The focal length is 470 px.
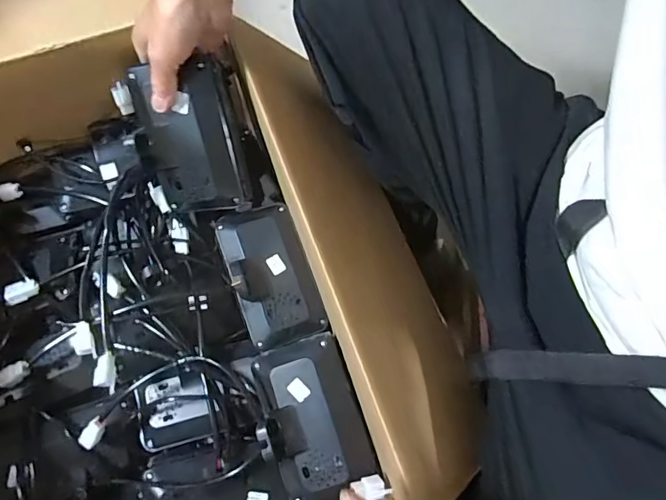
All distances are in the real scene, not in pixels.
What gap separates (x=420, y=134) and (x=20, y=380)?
49.1cm

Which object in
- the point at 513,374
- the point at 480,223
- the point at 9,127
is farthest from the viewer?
the point at 9,127

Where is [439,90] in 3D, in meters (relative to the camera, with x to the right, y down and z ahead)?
(0.109, -0.163, 0.479)

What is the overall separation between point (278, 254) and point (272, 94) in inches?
7.37

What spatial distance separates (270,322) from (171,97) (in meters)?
0.254

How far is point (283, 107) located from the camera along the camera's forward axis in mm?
559

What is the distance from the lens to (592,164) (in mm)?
443

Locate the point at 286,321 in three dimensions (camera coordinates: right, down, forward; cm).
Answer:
(-5.3, 8.0, 52.7)

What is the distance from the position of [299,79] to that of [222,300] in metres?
0.284

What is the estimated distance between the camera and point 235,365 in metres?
0.537

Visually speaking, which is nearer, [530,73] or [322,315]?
[530,73]

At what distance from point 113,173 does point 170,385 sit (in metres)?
0.261

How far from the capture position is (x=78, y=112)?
0.569 m

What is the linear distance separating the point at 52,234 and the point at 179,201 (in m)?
0.202

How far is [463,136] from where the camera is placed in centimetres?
48.5

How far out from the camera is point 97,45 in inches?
18.94

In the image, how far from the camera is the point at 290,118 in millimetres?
566

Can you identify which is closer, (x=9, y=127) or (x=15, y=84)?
(x=15, y=84)

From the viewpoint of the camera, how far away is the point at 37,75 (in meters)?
0.489

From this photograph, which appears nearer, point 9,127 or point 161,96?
point 161,96

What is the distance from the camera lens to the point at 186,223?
565 mm

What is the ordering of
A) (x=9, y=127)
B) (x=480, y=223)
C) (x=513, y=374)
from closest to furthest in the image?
(x=513, y=374) → (x=480, y=223) → (x=9, y=127)

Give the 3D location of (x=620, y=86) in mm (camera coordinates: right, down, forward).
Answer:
(195, -111, 317)
